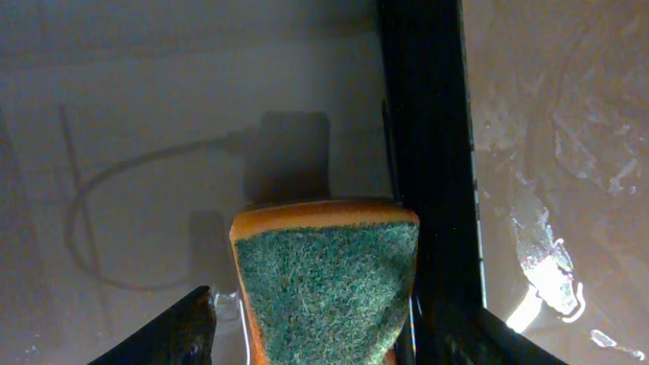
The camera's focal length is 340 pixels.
What's the z-distance of point (25, 25) from the camera? Give it in cm. Tell me briefly. -> Roughly 10.1 cm from the viewpoint.
Where along the depth axis is point (549, 288), counting from the camera? Give it in cm. Tell me briefly. -> Estimated at 13.0 cm.
What depth does the camera see point (205, 296) at? Give it in cm. Tell me briefly. -> Roughly 8.8 cm from the viewpoint.
In this picture, how far from the camera is point (17, 305)? Give it in cm. Tell me briefly. -> Looks like 10.9 cm.
Please give distance of point (205, 296) from point (17, 305). Give it in cm. Tell me briefly. -> Just about 7.1 cm.
Can you tell how far point (251, 169) is from the camera? Give it in cm. Tell me briefly. -> Close to 11.2 cm.
Compute the depth difference, point (578, 173) minus point (54, 159). Give it in cm. Tell me briefly. -> By about 2.1 cm.
